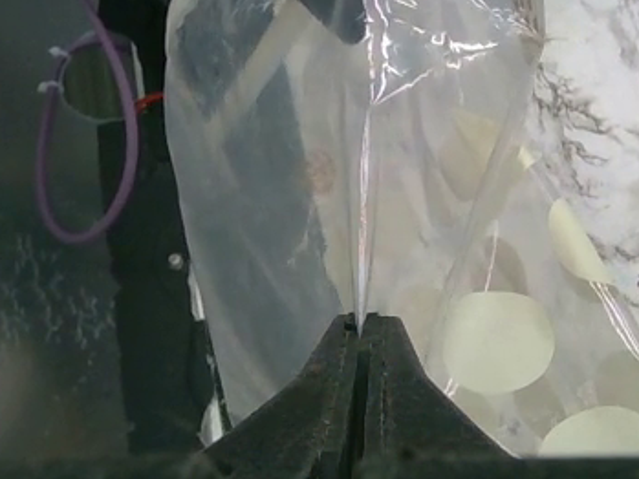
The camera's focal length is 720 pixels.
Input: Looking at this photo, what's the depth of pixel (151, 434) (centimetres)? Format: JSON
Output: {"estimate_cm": 49.1}
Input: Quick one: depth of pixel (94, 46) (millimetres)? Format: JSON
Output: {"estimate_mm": 629}
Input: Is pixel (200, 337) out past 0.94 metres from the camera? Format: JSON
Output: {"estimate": false}
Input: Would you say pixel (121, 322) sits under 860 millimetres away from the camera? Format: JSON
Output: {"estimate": true}
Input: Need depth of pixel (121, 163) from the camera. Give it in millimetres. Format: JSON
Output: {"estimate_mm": 578}
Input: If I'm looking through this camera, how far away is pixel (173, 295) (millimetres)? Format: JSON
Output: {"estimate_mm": 528}
